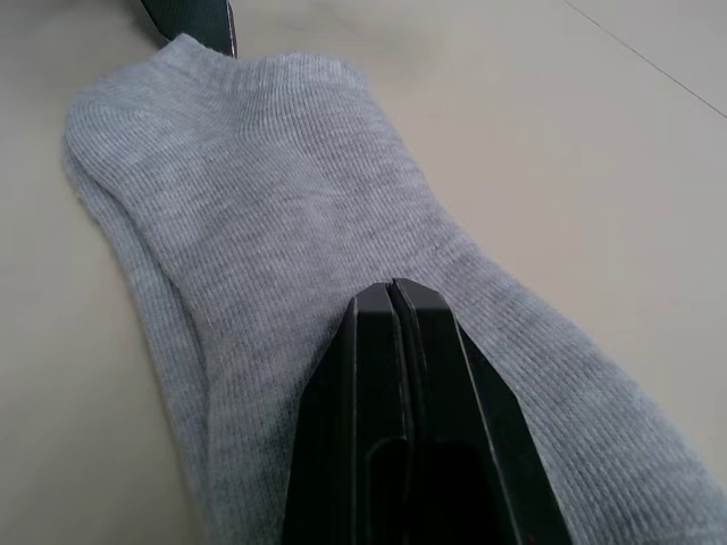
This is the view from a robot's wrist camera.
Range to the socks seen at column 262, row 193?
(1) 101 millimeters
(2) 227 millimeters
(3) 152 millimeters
(1)
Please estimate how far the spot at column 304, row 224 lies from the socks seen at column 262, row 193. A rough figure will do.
13 millimeters.
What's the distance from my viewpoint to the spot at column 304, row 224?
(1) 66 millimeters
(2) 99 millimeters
(2)
